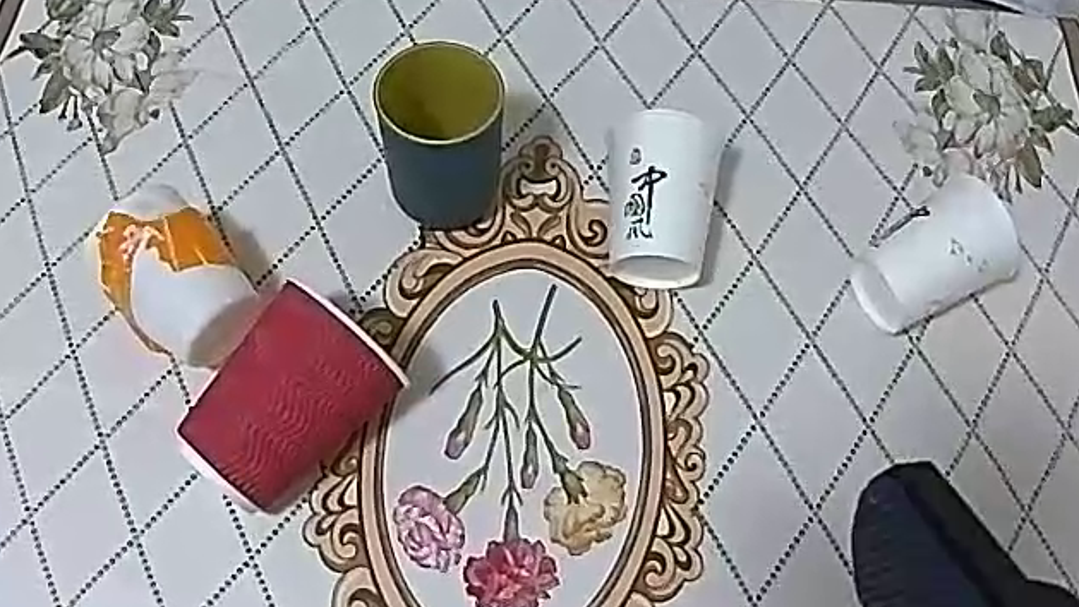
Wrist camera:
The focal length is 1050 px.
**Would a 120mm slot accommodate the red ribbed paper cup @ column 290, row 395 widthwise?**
yes

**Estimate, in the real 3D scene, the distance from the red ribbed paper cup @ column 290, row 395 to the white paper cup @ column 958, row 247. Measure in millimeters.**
388mm

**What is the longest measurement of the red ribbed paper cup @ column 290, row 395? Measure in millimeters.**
109mm

